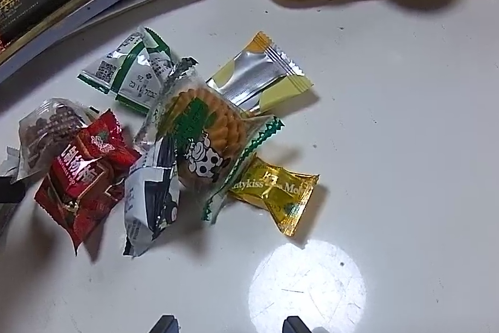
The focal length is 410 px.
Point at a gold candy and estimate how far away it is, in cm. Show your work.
Pixel: (276, 189)
Opposite edges: (241, 177), (305, 206)
Size in the image = √((305 - 241)² + (206 - 177)²) = 70 px
Actual size ≈ 3.8 cm
Distance from the camera = focal length × actual size / size in the image = 410 × 3.8 / 70 = 22.3 cm
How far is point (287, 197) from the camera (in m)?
0.207
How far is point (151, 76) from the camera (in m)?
0.253
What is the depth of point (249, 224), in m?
0.224
